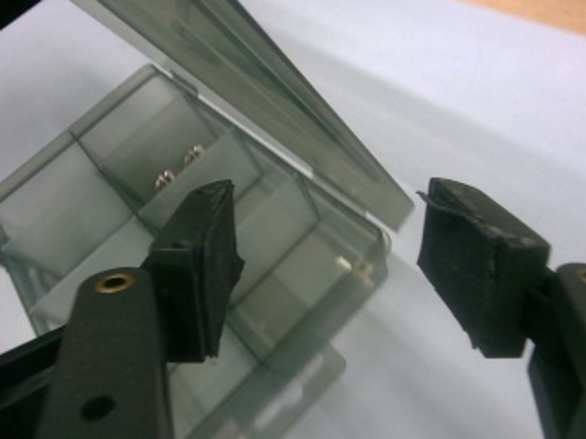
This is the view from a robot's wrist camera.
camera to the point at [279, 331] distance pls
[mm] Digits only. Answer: 185
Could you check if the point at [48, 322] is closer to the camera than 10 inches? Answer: Yep.
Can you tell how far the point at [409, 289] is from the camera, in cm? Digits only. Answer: 17.7
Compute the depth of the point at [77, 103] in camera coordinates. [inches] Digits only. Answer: 13.1
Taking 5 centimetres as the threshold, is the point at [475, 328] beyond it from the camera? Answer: Yep.
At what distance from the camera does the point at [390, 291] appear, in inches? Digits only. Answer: 7.1
